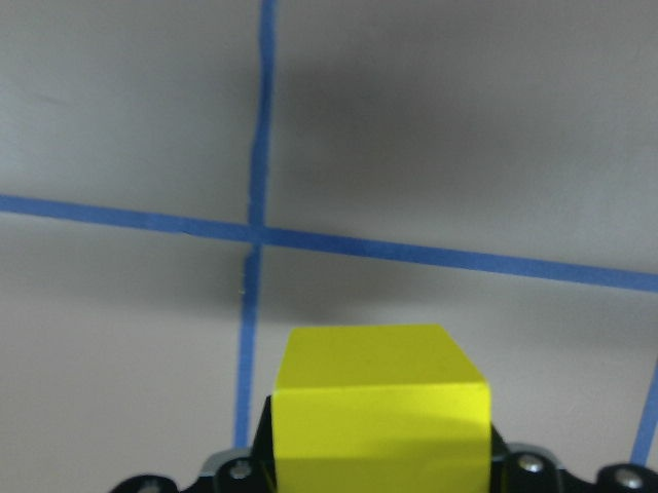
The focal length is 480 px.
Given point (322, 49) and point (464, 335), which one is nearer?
point (322, 49)

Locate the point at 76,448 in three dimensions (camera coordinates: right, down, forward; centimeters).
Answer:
(-16.0, 12.6, 29.8)

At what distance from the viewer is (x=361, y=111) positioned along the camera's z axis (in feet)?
0.812

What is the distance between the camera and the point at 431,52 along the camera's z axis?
0.239 m

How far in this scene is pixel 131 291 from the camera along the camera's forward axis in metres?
0.275

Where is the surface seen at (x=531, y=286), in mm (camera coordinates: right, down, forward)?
(108, 20, 259)

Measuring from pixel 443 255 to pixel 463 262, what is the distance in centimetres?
1.1

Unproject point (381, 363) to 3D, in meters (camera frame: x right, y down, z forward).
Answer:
(0.012, 0.028, 0.118)

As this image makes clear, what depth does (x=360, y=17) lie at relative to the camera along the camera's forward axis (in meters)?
0.238

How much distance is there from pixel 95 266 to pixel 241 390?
0.364 feet

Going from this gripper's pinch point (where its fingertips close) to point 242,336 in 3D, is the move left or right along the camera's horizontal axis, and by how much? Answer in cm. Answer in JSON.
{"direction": "left", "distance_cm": 6.4}

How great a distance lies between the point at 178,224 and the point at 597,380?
0.822 ft

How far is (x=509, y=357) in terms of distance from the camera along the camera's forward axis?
0.880 ft

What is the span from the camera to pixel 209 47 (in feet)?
0.807

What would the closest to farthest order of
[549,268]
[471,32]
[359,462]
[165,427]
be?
[359,462], [471,32], [549,268], [165,427]

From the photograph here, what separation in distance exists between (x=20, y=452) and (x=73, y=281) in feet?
0.405

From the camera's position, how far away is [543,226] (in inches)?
9.95

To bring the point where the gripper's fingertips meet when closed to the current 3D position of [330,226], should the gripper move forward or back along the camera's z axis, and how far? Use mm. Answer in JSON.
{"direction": "forward", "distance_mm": 101}

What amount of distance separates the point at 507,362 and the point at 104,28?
0.282 m

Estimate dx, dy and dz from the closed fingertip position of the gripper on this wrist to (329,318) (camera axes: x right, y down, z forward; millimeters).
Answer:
(-14, -17, 111)

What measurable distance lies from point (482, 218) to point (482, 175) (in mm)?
23

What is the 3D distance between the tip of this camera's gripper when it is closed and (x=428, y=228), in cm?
12.5

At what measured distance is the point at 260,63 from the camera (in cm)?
24.6

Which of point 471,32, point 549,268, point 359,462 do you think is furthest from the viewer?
point 549,268

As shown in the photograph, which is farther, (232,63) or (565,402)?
(565,402)

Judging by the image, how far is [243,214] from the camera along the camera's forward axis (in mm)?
263

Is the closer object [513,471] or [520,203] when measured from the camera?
[513,471]
